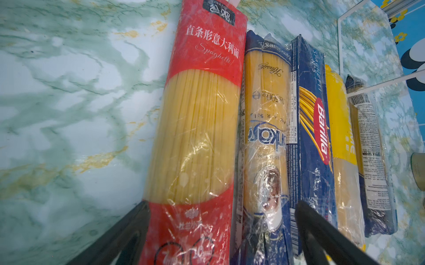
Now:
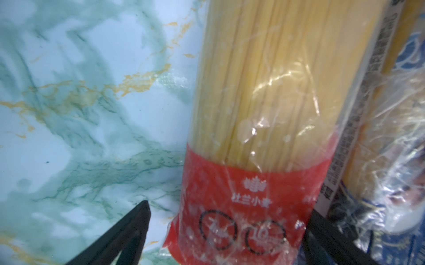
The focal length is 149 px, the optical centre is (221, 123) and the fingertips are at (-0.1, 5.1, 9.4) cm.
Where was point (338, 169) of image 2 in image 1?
[241, 200]
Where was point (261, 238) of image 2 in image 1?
[200, 255]
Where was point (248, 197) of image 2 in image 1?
[189, 223]
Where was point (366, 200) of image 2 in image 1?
[255, 213]
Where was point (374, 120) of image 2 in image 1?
[247, 166]
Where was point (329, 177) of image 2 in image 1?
[238, 207]
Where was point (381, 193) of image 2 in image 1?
[260, 205]
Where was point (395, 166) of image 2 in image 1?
[260, 188]
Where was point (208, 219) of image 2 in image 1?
[161, 254]
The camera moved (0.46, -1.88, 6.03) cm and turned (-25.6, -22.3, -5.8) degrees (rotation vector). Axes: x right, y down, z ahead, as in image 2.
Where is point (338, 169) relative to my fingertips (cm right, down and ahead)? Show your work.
Match in image 1: (241, 200)
Lens distortion: small
Corrected for the turn = (241, 200) rotated by (25.6, 22.3, 5.8) degrees = (296, 136)
Disparity in x = 296 − 338 = -42 px
Pixels from centre = 296 − 221 = 75 px
Depth = (focal length × move right − pixels from centre × move ahead) / disparity = (149 × 0.46 − 75 × 6.03) / (-42) = (68.54 − 452.25) / (-42) = -383.71 / (-42) = 9.1 cm
Right of the camera = (x − centre x) × depth / focal length = (338 − 221) × 9.1 / 149 = 7.1 cm
Down from the camera = (y − centre y) × depth / focal length = (169 − 123) × 9.1 / 149 = 2.8 cm
Offset = (right, down, depth) − fingertips = (7.1, 2.8, 9.1) − (-0.1, 5.1, 9.4) = (7.2, -2.3, -0.3) cm
Between the fingers? no
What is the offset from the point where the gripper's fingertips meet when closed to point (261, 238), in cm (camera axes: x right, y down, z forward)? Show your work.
Match in image 1: (200, 255)
Lens distortion: small
Corrected for the turn = (200, 255) rotated by (25.6, 22.3, 5.8) degrees = (250, 166)
Disparity in y = 166 − 238 = -72 px
Pixels from centre = 166 − 123 = 43 px
Depth = (focal length × move down − pixels from centre × move ahead) / disparity = (149 × (-1.88) − 43 × 6.03) / (-72) = (-280.12 − 259.29) / (-72) = -539.41 / (-72) = 7.5 cm
Right of the camera ≈ 2.0 cm
Down from the camera ≈ 5.5 cm
Offset = (right, down, depth) − fingertips = (2.0, 5.5, 7.5) − (-0.1, 5.1, 9.4) = (2.1, 0.4, -1.9) cm
Between the fingers? maybe
